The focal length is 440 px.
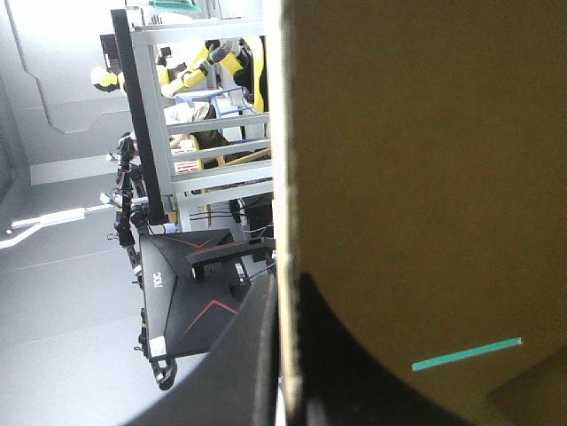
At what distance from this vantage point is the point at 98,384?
2708mm

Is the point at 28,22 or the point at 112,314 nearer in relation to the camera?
the point at 112,314

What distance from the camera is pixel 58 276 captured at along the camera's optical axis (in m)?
3.548

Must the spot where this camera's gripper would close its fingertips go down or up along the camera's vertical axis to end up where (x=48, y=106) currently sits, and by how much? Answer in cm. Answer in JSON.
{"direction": "up", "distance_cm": 92.7}

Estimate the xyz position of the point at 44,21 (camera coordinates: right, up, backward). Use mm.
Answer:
(-2384, 1718, -4490)

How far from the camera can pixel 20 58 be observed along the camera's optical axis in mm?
4512

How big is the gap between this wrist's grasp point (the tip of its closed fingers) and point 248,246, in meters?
1.500

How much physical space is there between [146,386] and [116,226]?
4.298 ft

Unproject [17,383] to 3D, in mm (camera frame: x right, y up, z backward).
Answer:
(-1617, -1187, -2723)

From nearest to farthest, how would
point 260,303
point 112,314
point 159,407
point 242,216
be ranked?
point 159,407
point 260,303
point 242,216
point 112,314

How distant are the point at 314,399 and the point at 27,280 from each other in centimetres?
405.5

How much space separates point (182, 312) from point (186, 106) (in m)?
2.319

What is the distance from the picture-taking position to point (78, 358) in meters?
2.875

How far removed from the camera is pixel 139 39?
157.4cm

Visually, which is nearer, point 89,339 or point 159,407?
point 159,407

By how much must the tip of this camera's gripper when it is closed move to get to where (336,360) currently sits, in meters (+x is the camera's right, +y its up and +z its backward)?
(0.008, 0.002, 0.044)

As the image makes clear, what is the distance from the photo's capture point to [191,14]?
3310 millimetres

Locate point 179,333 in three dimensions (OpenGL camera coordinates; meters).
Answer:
(-0.311, -0.439, -1.361)

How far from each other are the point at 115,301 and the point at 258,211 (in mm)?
1645

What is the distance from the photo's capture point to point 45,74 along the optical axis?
461.6 centimetres

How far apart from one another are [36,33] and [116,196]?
3.533m

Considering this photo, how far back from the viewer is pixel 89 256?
3750mm

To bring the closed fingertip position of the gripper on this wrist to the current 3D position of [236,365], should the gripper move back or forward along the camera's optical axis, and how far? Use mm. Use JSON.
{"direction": "back", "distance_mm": 45}

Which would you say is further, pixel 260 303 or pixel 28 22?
pixel 28 22

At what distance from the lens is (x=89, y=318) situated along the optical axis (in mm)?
3165

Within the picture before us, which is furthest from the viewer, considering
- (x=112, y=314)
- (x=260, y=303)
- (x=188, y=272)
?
(x=112, y=314)

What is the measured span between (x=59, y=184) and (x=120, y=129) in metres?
0.870
